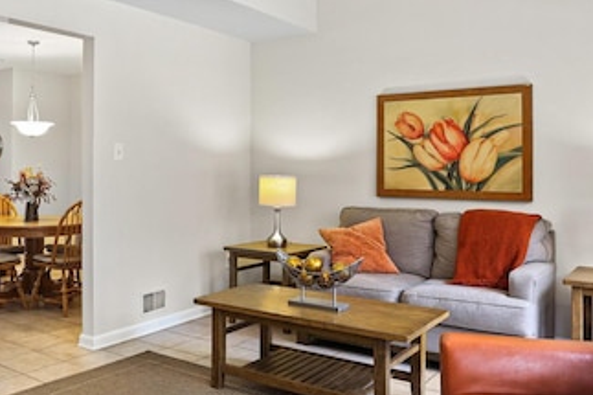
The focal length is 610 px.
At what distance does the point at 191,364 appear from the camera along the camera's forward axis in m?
3.84

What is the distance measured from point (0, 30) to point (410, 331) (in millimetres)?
4340

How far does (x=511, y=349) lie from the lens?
2.35 m

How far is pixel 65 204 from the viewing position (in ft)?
25.0

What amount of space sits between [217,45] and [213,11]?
29.5 inches

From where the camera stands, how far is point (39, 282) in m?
5.30

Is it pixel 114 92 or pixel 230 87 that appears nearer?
pixel 114 92

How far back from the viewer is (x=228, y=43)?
5.35 meters

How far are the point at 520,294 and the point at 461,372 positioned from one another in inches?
67.0

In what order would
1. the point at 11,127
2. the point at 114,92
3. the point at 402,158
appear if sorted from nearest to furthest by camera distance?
the point at 114,92, the point at 402,158, the point at 11,127

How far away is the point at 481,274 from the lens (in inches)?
168

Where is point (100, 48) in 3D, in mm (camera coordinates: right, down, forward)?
(-1357, -1031, 4045)

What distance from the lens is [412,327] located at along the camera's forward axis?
2998 millimetres

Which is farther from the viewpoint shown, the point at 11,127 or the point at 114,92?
the point at 11,127

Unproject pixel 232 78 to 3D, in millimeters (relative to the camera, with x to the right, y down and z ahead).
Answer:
(-585, -1066, 5414)

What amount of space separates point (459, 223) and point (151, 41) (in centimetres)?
261

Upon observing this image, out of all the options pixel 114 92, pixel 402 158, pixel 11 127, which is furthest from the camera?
pixel 11 127

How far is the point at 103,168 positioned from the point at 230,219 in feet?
5.32

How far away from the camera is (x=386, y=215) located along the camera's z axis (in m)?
4.86

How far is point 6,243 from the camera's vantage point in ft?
20.7

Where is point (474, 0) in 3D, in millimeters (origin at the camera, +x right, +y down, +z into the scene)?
(1258, -1433, 4713)

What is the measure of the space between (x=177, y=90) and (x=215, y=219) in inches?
46.6

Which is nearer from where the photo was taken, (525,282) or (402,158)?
(525,282)
